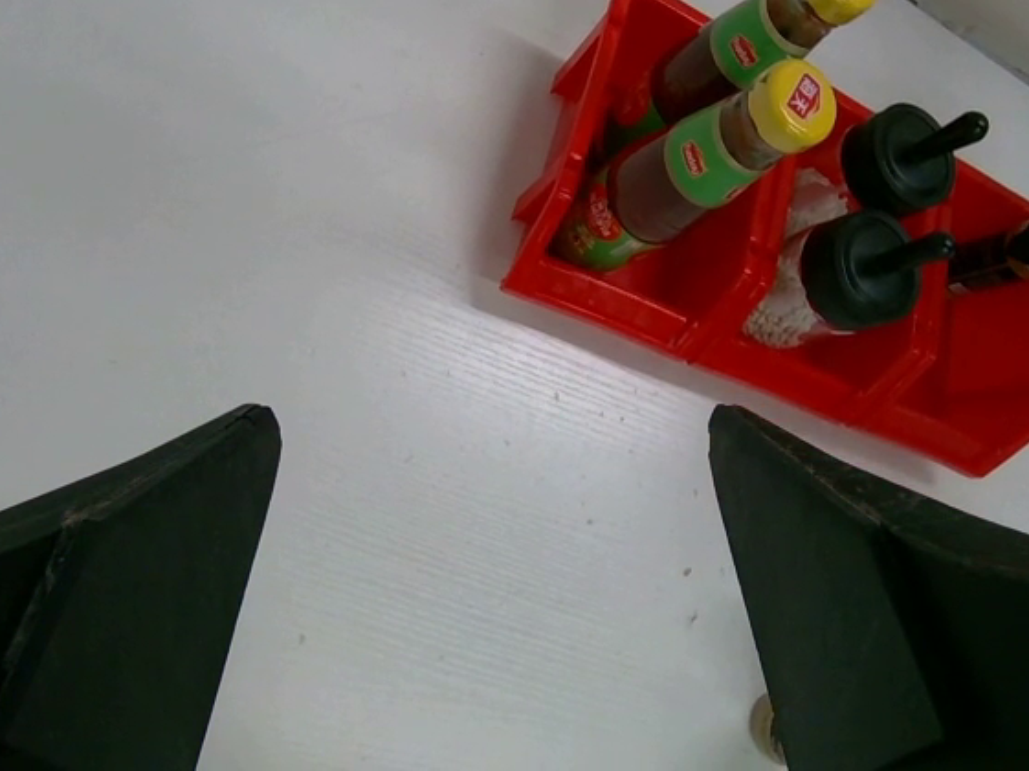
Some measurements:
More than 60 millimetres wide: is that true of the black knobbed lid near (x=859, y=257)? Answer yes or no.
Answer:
yes
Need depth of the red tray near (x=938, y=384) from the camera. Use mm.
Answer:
Its depth is about 515 millimetres.
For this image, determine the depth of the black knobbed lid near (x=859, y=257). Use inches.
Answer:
The depth is 14.5 inches.
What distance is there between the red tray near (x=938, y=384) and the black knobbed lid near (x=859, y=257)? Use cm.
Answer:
My estimate is 20.7 centimetres.
